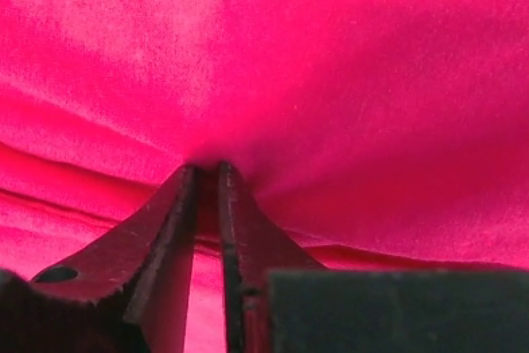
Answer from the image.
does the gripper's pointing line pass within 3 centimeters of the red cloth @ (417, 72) no
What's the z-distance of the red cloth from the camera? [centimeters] 12.1
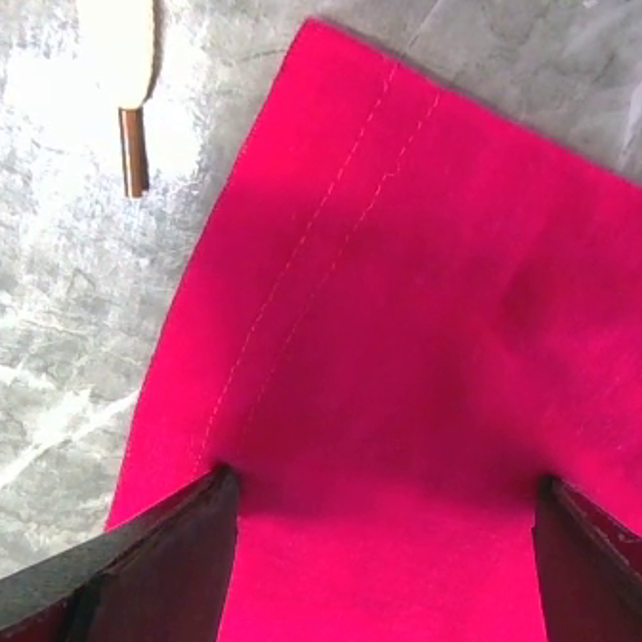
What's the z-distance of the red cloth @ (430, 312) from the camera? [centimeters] 12.8
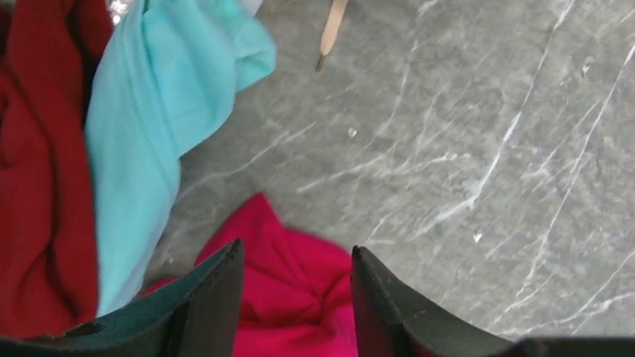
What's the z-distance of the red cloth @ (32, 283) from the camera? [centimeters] 19.9
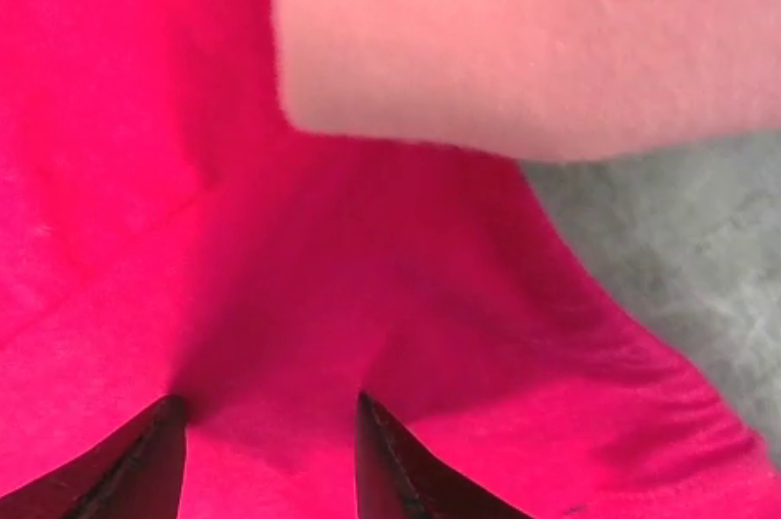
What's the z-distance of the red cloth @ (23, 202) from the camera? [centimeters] 12.8
